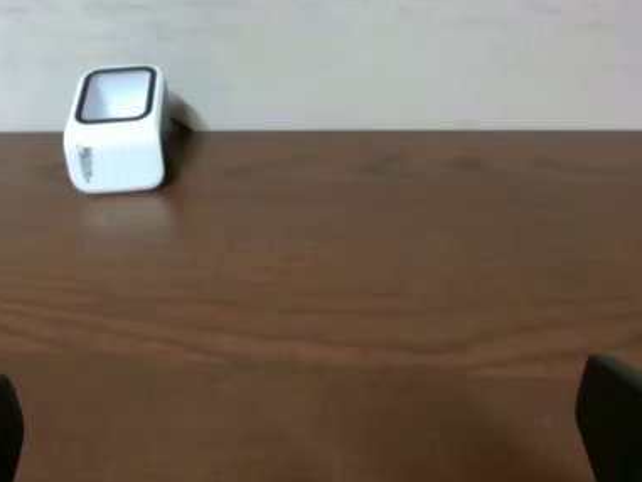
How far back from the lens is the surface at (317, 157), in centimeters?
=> 54.3
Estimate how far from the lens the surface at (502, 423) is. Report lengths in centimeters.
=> 28.4
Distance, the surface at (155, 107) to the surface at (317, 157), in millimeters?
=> 163
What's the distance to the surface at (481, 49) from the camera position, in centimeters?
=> 53.3
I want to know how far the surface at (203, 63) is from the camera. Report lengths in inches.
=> 22.0
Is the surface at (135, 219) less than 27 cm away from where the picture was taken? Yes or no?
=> No.
